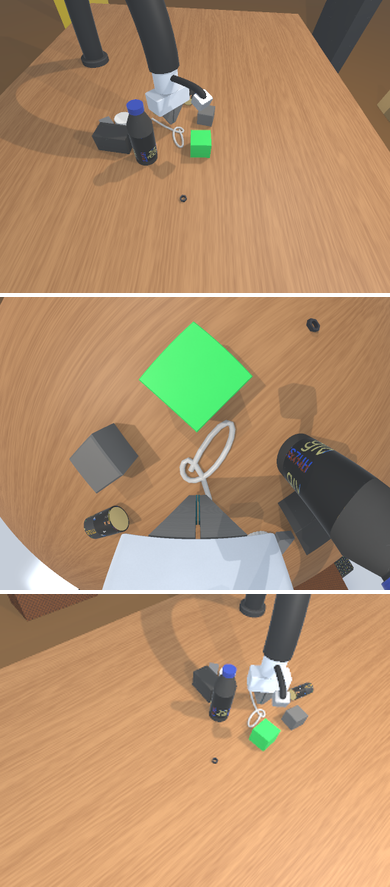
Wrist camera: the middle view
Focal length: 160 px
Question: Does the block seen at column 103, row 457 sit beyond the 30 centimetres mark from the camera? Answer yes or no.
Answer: no

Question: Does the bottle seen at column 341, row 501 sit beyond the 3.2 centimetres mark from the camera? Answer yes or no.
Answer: yes

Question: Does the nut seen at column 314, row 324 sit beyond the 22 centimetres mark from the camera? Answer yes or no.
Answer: no

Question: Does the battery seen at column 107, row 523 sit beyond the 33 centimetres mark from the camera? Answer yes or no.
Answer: no

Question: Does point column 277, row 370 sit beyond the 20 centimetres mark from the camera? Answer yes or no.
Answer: no

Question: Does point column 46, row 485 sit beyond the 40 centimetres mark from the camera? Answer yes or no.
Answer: no

